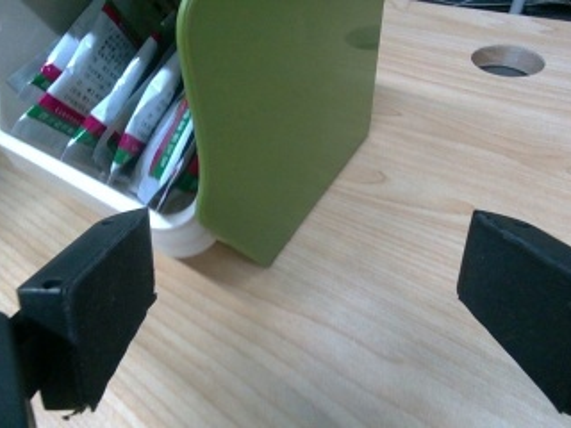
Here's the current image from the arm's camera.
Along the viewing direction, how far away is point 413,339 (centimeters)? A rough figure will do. 16 cm.
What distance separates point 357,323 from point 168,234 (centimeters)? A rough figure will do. 9 cm.
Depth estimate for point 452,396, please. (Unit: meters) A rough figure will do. 0.14 m.
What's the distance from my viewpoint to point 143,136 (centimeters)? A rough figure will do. 16 cm.
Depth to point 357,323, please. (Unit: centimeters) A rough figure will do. 17 cm.
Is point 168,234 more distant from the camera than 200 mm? No.
